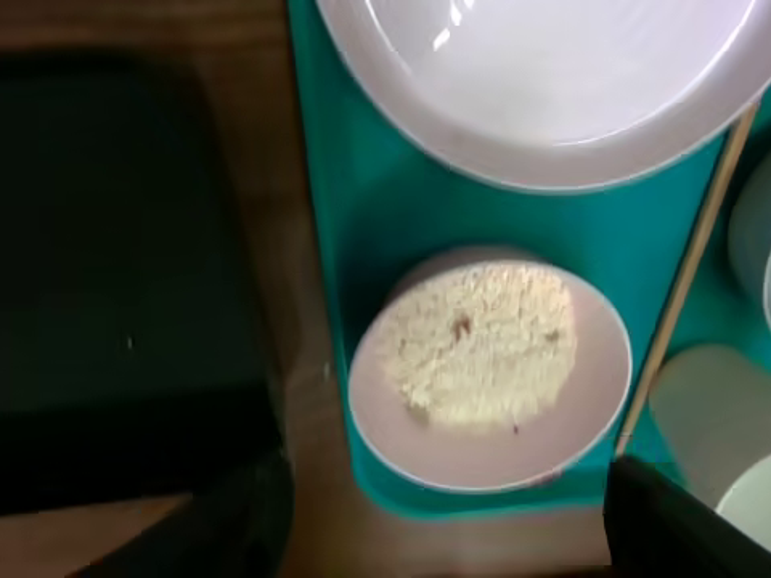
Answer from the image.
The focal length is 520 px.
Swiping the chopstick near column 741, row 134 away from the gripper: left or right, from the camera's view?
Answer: right
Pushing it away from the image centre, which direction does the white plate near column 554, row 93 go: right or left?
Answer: right
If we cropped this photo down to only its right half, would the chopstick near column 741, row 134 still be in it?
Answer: yes
